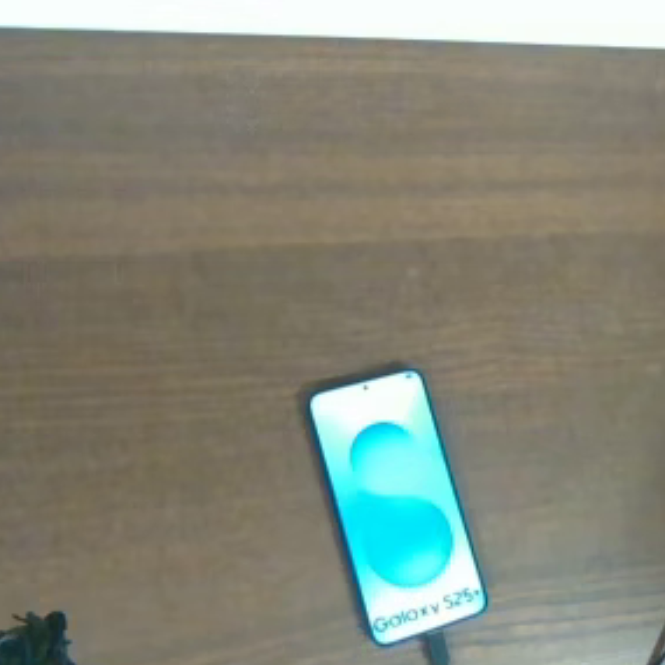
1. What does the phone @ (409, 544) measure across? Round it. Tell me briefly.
Maybe 7 cm.
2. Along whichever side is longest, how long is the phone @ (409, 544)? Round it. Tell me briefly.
Approximately 16 cm.
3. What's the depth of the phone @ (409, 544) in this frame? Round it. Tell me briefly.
About 46 cm.
